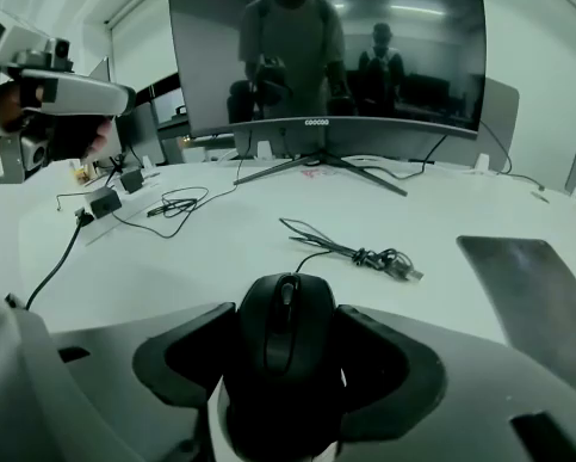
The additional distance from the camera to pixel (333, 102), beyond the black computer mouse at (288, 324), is 17.6 centimeters.
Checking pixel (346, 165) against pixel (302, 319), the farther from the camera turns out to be pixel (346, 165).
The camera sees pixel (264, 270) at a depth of 18.4 centimeters.
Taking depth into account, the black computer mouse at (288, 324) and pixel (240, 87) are 40.7 centimeters apart.
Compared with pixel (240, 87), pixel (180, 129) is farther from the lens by 60.0 centimeters.
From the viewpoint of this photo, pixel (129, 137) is 58.9 centimeters away.
